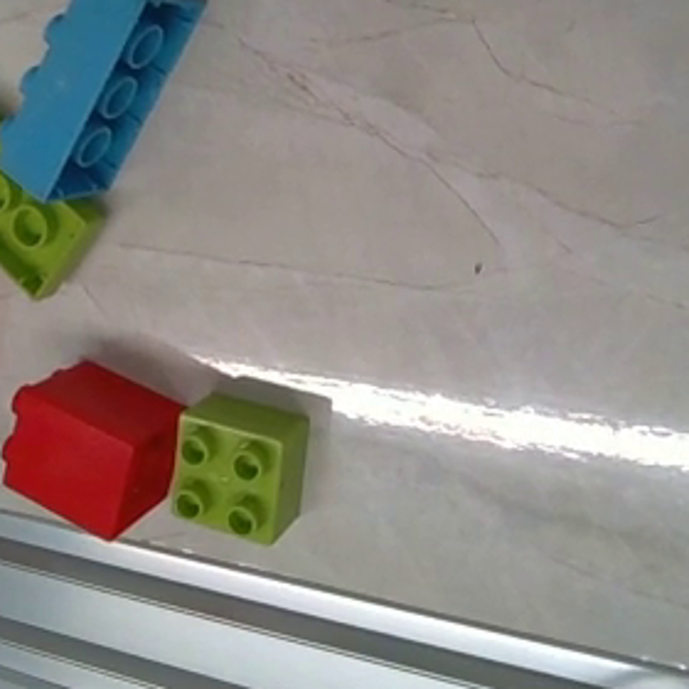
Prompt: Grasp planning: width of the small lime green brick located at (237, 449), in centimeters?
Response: Something like 3.4 centimeters.

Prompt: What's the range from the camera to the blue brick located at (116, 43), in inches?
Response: The blue brick located at (116, 43) sits about 9.5 inches away.

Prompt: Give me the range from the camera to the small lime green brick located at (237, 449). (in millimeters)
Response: I'd estimate 258 millimeters.

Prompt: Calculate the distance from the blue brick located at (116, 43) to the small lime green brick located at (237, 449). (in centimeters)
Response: Just about 11.0 centimeters.

